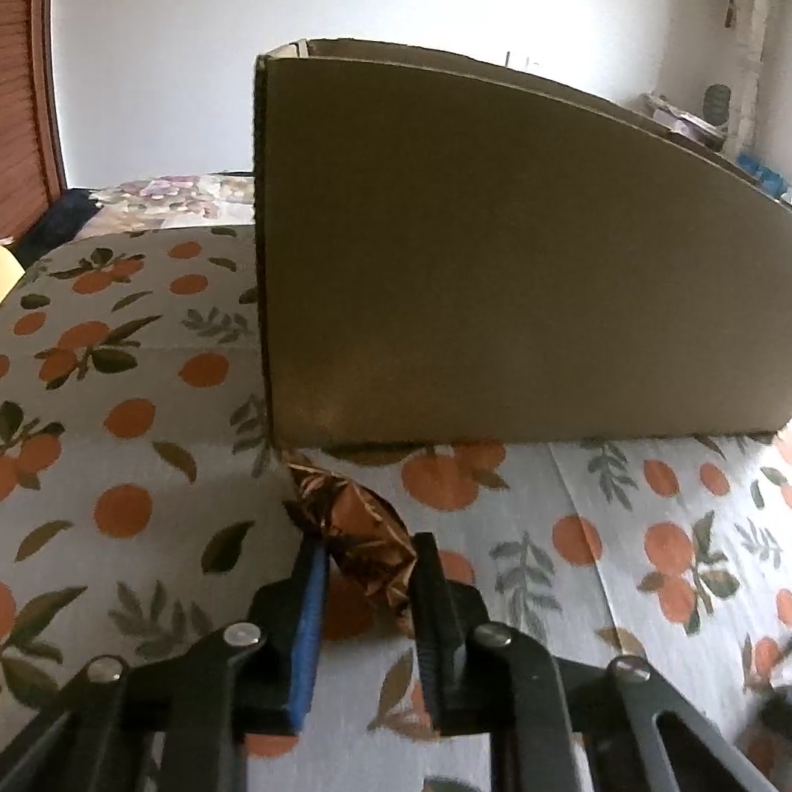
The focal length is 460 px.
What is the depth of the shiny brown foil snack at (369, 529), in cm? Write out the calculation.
Actual span ≈ 2.0 cm
Opposite edges: (333, 558), (395, 510)
Apparent span = sqrt((395 - 333)^2 + (558 - 510)^2) = 78 px
Distance = focal length * actual span / apparent span = 460 * 2.0 / 78 = 11.8 cm
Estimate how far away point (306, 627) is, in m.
0.08
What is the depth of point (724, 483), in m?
0.16
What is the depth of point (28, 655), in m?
0.09
